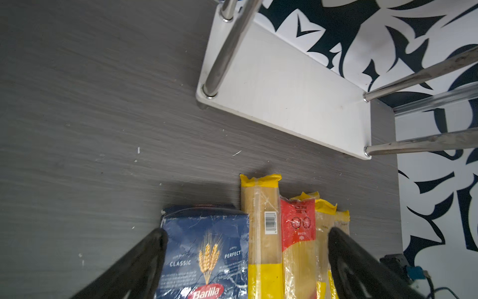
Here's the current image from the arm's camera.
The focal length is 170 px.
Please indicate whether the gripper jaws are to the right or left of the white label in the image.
left
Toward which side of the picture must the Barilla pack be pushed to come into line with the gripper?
right
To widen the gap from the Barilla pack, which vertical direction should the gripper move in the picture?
up
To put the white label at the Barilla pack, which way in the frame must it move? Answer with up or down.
down
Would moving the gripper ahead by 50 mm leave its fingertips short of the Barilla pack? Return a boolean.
true
